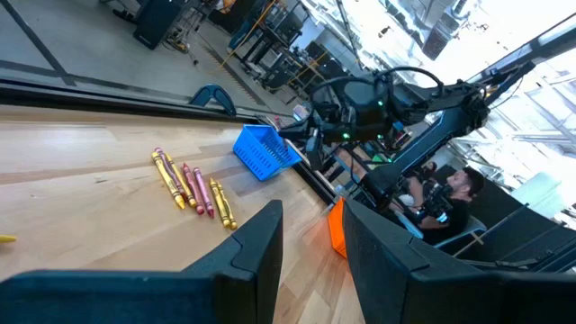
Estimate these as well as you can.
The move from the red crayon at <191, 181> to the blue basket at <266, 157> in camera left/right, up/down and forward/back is 0.090 metres right, 0.037 metres up and 0.156 metres forward.
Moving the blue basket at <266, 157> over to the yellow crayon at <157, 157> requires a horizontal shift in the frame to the left.
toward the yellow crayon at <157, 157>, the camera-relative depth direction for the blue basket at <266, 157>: closer
